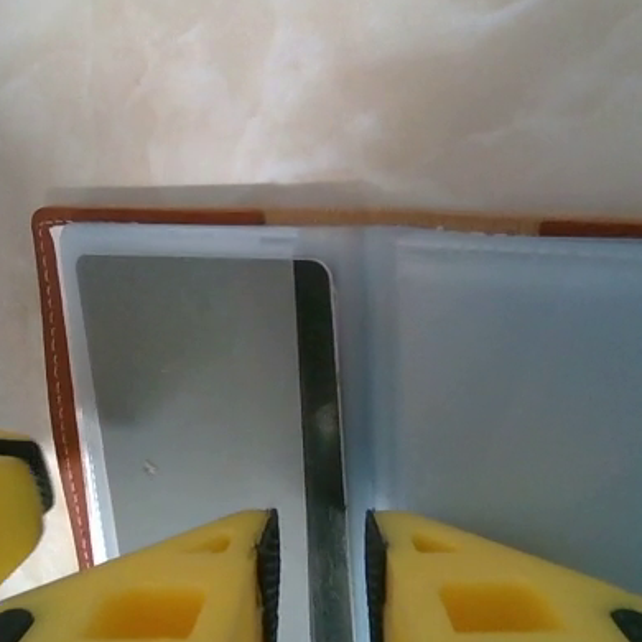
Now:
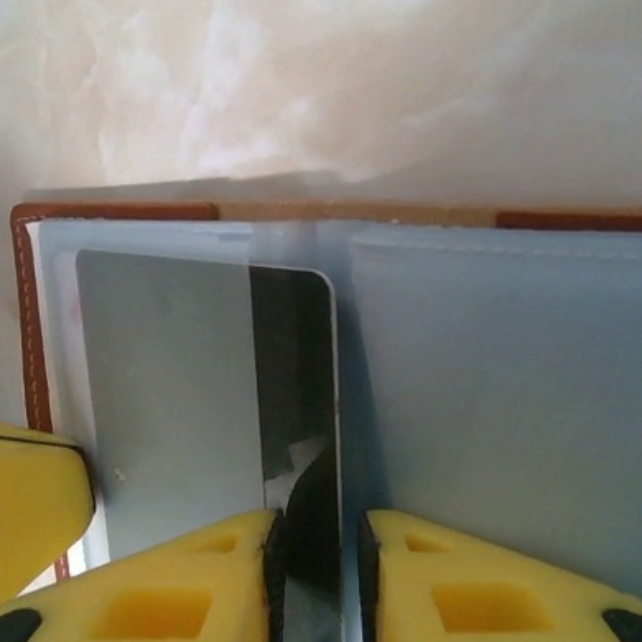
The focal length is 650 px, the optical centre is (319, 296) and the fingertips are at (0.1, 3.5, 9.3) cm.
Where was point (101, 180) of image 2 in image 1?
[146, 186]
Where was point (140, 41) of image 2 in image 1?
[196, 55]
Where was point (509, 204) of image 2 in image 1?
[561, 215]
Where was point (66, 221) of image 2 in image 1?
[94, 225]
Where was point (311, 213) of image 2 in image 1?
[358, 219]
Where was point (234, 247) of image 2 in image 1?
[277, 250]
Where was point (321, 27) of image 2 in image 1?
[388, 47]
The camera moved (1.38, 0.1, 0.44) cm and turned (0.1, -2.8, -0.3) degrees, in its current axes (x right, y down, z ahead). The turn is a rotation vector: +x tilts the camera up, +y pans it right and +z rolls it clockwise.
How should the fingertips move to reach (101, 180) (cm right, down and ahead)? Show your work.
Match in image 1: (146, 186)
Lens distortion: small
Corrected for the turn = (146, 186) rotated by (-0.1, 2.8, 0.3) degrees = (180, 188)
Parallax in x = 180 - 101 = 79 px
Pixels from centre = 180 - 319 = -139 px
Depth = (focal length × move right - pixels from centre × move ahead) / parallax = (650 × 1.38 - (-139) × 0.44) / 79 = (897 - (-61.16)) / 79 = 958.16 / 79 = 12.1 cm
Right of the camera = (x - centre x) × depth / focal length = (101 - 319) × 12.1 / 650 = -4.1 cm
Down from the camera = (y - centre y) × depth / focal length = (180 - 296) × 12.1 / 650 = -2.2 cm
From the fingertips = (right, down, depth) - fingertips = (-4.1, -2.2, 12.1) - (0.1, 3.5, 9.3) = (-4.2, -5.7, 2.8) cm
Between the fingers? no
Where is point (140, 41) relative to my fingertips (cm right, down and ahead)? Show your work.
Match in image 1: (196, 55)
Lens distortion: small
Corrected for the turn = (196, 55) rotated by (-0.1, 2.8, 0.3) degrees = (230, 58)
Parallax in x = 230 - 140 = 90 px
Pixels from centre = 230 - 319 = -89 px
Depth = (focal length × move right - pixels from centre × move ahead) / parallax = (650 × 1.38 - (-89) × 0.44) / 90 = (897 - (-39.16)) / 90 = 936.16 / 90 = 10.4 cm
Right of the camera = (x - centre x) × depth / focal length = (140 - 319) × 10.4 / 650 = -2.9 cm
Down from the camera = (y - centre y) × depth / focal length = (41 - 296) × 10.4 / 650 = -4.1 cm
From the fingertips = (right, down, depth) - fingertips = (-2.9, -4.1, 10.4) - (0.1, 3.5, 9.3) = (-3.0, -7.6, 1.1) cm
Between the fingers? no
